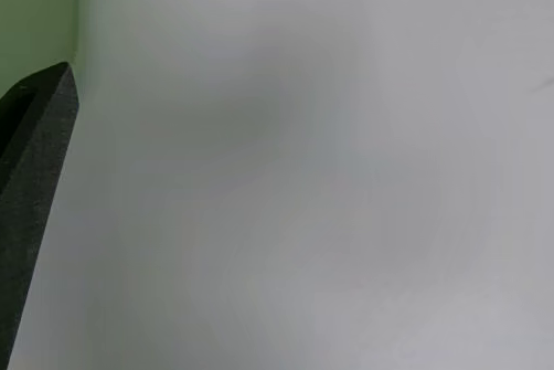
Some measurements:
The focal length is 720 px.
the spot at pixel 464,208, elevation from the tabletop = 0 inches
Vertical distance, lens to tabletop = 12 inches
